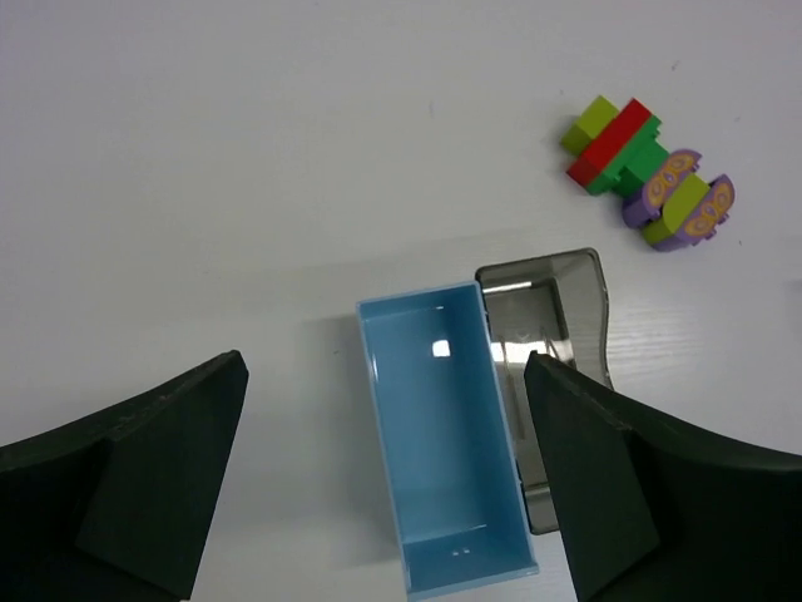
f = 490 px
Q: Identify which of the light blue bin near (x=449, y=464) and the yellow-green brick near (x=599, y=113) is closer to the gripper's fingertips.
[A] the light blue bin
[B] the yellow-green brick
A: [A] the light blue bin
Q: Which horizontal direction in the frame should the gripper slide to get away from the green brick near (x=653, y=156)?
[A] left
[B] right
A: [A] left
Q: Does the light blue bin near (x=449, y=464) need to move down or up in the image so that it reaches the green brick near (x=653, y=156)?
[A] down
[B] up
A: [B] up
